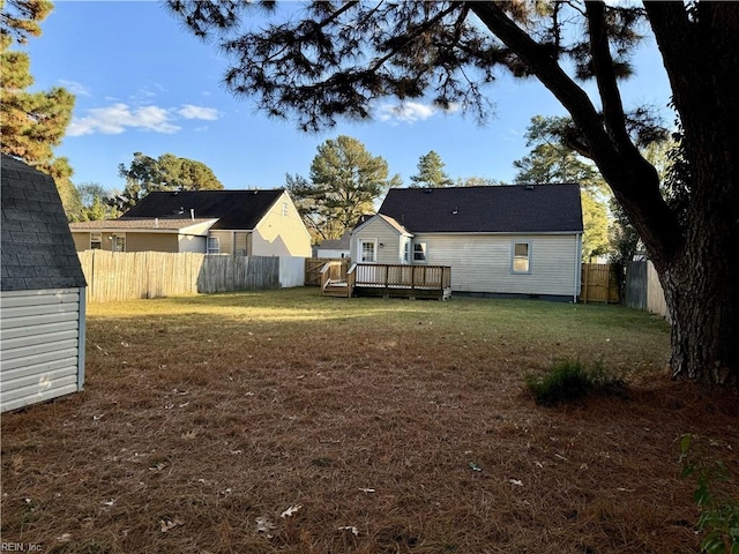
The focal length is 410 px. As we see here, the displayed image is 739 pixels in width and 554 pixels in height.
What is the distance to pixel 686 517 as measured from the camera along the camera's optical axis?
2232 millimetres

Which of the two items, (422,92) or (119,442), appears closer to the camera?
(119,442)

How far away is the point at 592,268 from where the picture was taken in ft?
54.6

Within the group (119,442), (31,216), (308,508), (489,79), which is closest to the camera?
(308,508)

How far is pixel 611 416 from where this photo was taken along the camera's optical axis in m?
3.71

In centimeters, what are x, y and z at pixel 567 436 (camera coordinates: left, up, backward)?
(-159, -129, -330)

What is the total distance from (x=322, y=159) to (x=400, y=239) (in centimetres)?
2044

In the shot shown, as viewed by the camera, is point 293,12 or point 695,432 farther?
point 293,12

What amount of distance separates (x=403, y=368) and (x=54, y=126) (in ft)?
39.4

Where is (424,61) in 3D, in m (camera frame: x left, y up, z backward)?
(-0.78, 3.06, -5.84)

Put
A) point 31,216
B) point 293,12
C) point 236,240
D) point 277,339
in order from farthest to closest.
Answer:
1. point 236,240
2. point 277,339
3. point 293,12
4. point 31,216

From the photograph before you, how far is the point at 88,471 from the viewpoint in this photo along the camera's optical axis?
2.63 m

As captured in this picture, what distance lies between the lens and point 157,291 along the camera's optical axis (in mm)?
14164

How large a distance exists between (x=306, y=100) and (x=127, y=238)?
730 inches

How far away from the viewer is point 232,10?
15.4ft

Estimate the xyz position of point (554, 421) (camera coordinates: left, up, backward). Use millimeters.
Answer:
(-1627, -1272, -3604)

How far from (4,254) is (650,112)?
7.21 m

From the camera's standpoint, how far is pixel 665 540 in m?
2.05

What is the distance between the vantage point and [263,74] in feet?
17.1

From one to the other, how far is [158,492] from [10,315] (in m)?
2.16

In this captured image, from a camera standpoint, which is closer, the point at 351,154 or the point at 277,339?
the point at 277,339

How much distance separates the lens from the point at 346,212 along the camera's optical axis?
121 ft

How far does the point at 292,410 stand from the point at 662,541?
2.82 meters
